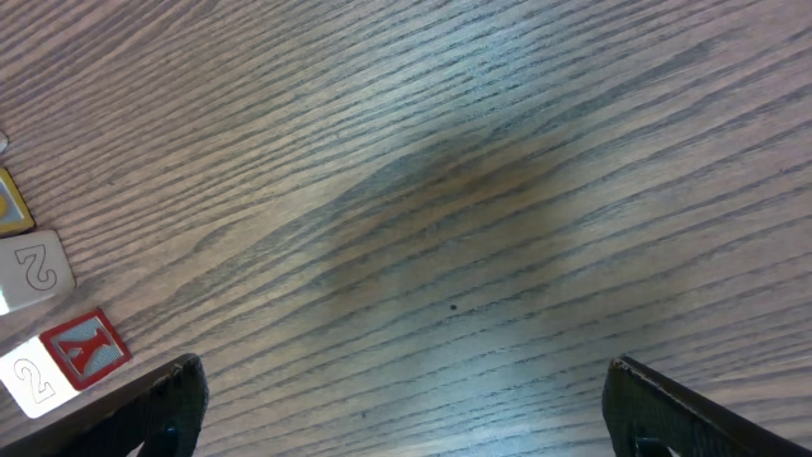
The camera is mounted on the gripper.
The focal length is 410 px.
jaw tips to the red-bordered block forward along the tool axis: 2.8 in.
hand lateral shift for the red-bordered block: 5.6 in to the left.
